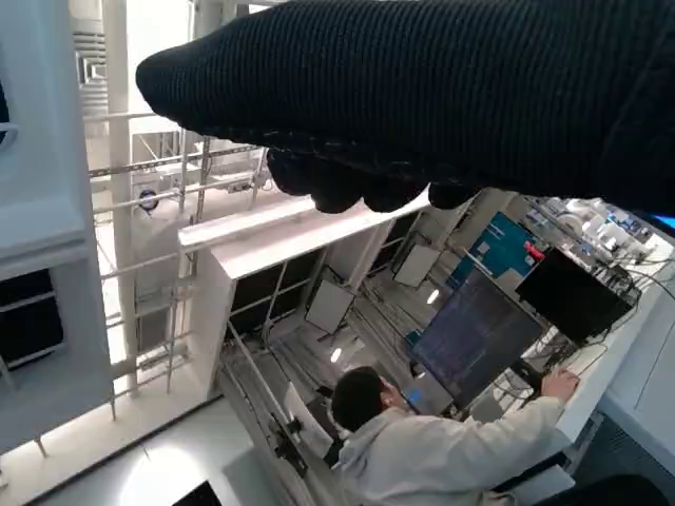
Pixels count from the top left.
<question>i need the depth for the spot at (367,387)</question>
<answer>The spot at (367,387) lies at roughly 1282 mm from the camera.</answer>
<question>At which pixel can you see a glove, and how far away, in millimetres?</question>
<answer>(423,95), 59 mm</answer>
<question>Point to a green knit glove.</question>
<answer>This image doesn't seem to have a green knit glove in it.</answer>
